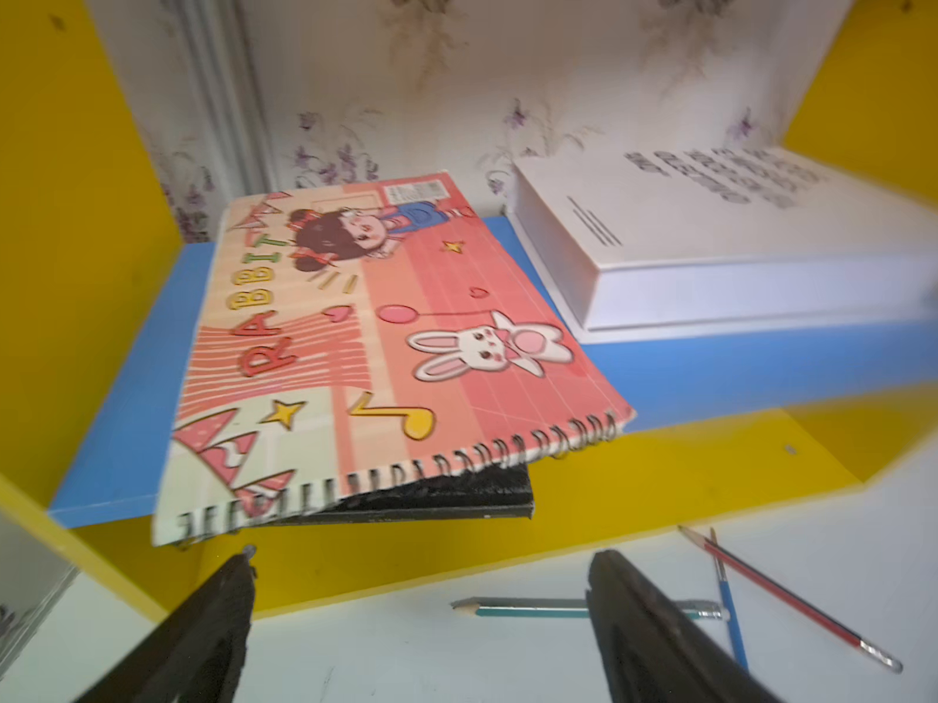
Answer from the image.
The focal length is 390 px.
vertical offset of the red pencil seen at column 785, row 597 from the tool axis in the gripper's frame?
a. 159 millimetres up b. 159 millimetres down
b
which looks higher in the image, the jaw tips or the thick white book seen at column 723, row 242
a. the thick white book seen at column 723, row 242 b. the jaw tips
a
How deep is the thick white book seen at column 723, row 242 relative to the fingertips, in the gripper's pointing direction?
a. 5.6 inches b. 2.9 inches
a
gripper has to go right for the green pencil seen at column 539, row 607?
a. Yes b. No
a
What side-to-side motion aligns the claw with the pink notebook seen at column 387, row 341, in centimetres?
2.0 centimetres to the left
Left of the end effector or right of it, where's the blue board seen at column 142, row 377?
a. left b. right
a
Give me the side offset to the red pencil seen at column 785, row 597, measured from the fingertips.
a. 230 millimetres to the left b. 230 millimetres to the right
b
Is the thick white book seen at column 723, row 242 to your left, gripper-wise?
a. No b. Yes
a
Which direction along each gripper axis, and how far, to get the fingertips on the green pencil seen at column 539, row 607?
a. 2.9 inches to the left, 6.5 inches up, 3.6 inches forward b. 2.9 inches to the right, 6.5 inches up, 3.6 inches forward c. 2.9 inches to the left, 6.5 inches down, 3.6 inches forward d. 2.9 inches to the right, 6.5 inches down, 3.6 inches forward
d
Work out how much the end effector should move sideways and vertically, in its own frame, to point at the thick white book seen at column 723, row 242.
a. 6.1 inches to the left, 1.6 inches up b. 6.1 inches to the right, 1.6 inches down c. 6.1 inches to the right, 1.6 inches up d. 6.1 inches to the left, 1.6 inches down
c
